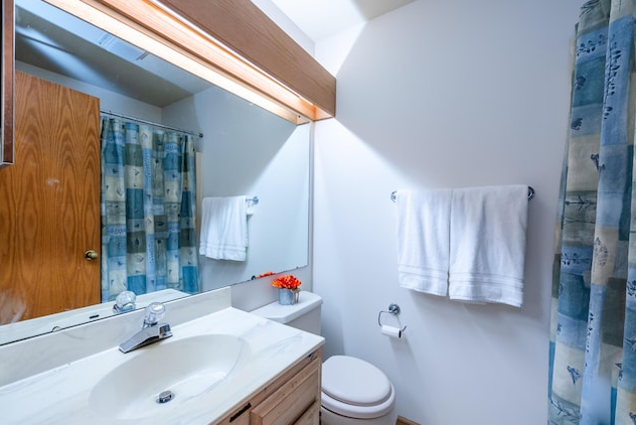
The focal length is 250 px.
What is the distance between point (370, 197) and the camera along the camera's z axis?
5.41 feet

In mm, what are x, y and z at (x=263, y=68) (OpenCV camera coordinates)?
(-268, -701, 1244)

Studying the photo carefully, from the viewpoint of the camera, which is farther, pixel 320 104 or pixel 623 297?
pixel 320 104

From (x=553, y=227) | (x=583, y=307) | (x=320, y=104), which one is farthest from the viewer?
(x=320, y=104)

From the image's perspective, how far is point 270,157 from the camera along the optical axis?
1.75 meters

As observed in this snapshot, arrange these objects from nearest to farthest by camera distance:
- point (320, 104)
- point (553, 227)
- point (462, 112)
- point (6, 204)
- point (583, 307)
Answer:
point (6, 204) < point (583, 307) < point (553, 227) < point (462, 112) < point (320, 104)

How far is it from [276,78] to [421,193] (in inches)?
39.3

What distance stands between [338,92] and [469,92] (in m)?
0.82

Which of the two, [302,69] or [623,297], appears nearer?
[623,297]

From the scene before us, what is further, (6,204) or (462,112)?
(462,112)

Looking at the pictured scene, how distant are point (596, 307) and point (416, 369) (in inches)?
37.9

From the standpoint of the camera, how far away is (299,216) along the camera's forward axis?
6.17 feet

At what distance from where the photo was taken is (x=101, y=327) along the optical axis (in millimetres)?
874

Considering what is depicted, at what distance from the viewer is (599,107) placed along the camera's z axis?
0.95 metres

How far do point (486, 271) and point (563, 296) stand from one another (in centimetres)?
30

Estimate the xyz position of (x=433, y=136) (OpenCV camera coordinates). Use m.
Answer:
(0.65, -0.43, 1.44)

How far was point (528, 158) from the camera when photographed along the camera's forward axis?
1.21 meters

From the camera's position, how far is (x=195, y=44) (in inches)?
44.5

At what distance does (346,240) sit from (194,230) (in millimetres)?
958

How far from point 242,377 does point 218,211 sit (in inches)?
32.9

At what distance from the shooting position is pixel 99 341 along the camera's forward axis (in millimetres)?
867

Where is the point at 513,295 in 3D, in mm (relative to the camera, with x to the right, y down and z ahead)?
(895, 380, 1165)

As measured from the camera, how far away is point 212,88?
4.27 feet
